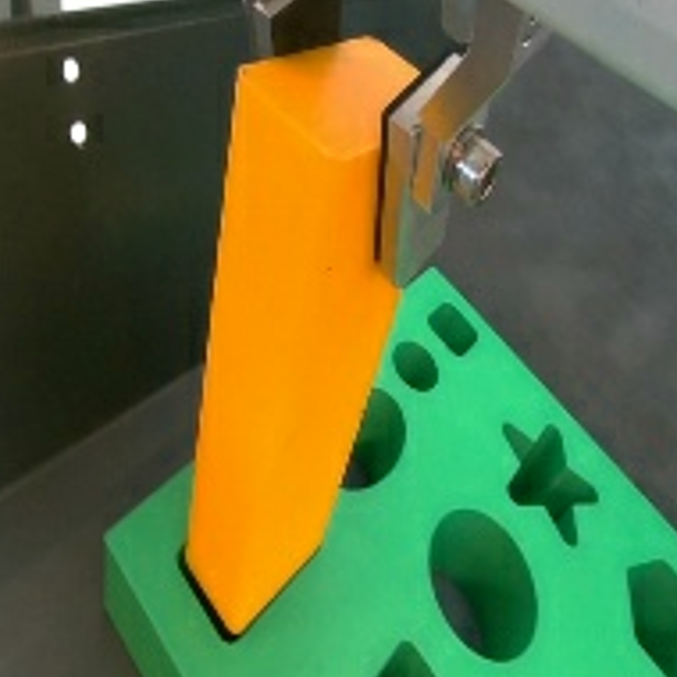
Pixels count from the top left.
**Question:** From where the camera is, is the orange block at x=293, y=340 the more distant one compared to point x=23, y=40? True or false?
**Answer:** False.

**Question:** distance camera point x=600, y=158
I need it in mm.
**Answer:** 370 millimetres.

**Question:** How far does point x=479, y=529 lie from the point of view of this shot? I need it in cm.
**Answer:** 27.5 centimetres.

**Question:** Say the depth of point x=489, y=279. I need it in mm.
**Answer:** 387 millimetres.

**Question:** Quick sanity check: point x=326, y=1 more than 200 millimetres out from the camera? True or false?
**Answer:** False.

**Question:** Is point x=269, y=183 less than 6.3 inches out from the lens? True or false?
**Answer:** True.

